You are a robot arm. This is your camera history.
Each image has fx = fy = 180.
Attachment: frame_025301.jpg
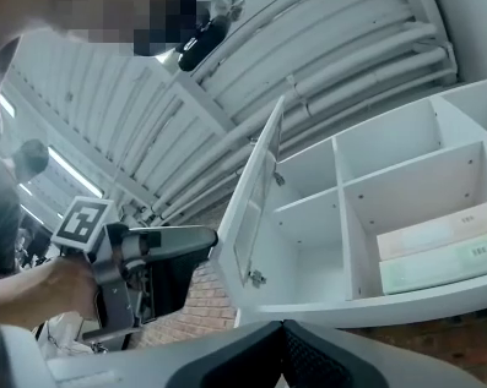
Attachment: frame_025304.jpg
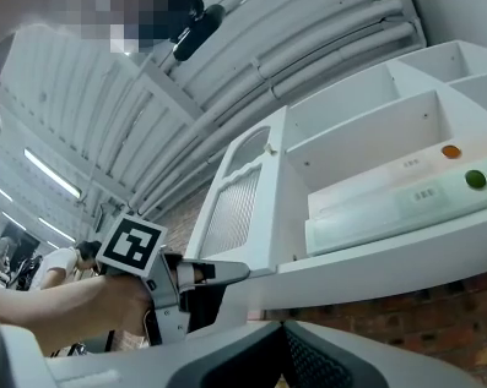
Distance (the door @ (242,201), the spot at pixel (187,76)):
166.6 centimeters
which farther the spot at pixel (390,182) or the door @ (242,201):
the door @ (242,201)
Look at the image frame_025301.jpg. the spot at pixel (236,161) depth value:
167.1 centimeters
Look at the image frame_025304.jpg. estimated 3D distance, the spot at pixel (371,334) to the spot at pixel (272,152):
53.0 centimeters
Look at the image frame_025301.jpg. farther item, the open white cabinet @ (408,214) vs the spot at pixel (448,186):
the open white cabinet @ (408,214)
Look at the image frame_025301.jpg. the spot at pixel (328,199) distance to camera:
50.1 centimeters
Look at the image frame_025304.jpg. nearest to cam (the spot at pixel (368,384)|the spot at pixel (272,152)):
the spot at pixel (368,384)
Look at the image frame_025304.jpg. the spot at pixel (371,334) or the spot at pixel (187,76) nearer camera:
the spot at pixel (371,334)
